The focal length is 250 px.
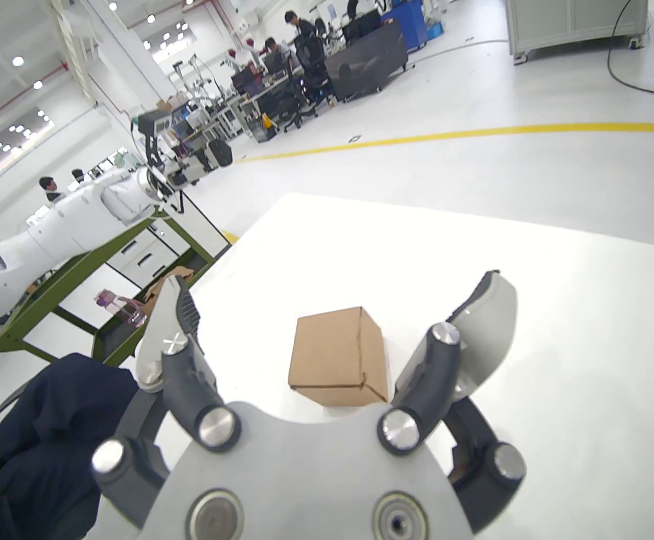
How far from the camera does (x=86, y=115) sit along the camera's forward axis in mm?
4740

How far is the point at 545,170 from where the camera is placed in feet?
3.592

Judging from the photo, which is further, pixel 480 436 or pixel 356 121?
pixel 356 121

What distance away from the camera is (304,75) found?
364.0cm

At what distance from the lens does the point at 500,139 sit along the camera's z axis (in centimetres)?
140.4

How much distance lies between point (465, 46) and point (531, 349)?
4.146 metres

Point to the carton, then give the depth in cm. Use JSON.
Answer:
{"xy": [337, 356], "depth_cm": 24.3}

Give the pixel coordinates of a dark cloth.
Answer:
(46, 425)

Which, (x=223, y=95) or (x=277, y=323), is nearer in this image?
(x=277, y=323)

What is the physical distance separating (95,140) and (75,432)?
22.306 ft

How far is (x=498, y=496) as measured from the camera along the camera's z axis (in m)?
0.053

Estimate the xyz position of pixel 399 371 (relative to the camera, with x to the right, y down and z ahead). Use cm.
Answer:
(9.2, 12.8, 27.7)

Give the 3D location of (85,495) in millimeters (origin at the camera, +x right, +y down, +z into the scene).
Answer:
(-576, 576, 513)

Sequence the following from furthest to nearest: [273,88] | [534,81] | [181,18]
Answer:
[181,18], [273,88], [534,81]

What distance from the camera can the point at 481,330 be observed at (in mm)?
75

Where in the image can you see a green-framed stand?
[101,266]

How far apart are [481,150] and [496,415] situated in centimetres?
167.9

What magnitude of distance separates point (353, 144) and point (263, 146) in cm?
211.3

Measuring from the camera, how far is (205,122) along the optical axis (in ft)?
14.617

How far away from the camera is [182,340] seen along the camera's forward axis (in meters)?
0.080
